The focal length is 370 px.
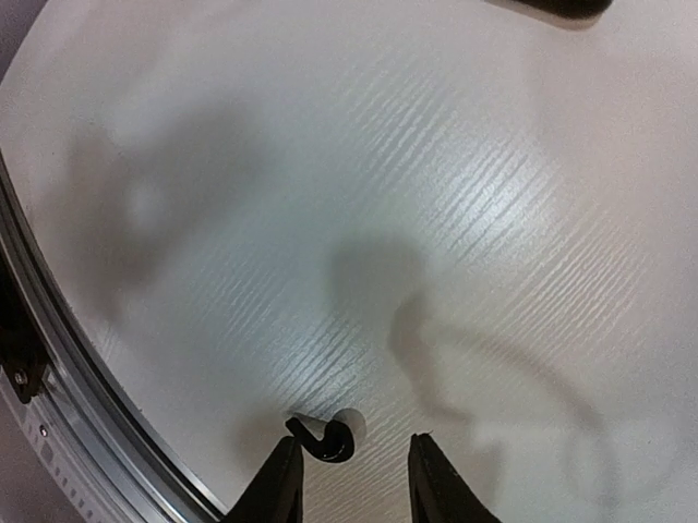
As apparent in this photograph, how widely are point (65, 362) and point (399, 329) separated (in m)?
0.220

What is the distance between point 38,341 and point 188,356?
15.1cm

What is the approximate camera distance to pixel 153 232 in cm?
16.9

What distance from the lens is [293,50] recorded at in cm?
14.9

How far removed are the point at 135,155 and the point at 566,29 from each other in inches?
8.59

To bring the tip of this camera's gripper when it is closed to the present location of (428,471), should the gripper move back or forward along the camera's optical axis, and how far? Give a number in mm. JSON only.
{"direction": "back", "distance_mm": 21}

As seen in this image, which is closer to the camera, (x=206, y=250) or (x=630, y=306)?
(x=630, y=306)

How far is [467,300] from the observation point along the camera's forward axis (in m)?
0.136

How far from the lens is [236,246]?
0.157 m

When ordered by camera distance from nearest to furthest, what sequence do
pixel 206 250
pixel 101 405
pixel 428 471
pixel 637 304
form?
pixel 428 471, pixel 637 304, pixel 206 250, pixel 101 405

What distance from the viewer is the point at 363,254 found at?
145mm

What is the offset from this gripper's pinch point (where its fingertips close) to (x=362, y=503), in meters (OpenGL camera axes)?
(0.004, -0.062, -0.056)

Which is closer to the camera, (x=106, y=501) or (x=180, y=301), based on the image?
(x=180, y=301)

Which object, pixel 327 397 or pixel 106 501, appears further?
pixel 106 501

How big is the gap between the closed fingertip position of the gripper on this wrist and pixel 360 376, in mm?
54

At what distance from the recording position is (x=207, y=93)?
0.523 feet

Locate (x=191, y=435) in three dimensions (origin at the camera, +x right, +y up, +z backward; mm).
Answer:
(-84, -92, -169)

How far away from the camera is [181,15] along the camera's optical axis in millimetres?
163

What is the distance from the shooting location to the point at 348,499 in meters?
0.150

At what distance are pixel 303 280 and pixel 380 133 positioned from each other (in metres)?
0.067

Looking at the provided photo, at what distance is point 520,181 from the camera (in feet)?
0.426

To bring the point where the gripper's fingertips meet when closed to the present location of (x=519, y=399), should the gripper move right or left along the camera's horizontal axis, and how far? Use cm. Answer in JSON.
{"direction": "right", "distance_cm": 6.7}

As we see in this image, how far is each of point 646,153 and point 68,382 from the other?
0.349 metres

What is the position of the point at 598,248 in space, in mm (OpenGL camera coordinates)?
(96, 4, -123)

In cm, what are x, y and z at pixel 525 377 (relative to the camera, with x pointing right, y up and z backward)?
(6.9, -4.6, -13.2)

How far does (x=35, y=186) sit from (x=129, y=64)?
0.385 feet

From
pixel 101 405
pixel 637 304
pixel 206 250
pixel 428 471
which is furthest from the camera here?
pixel 101 405
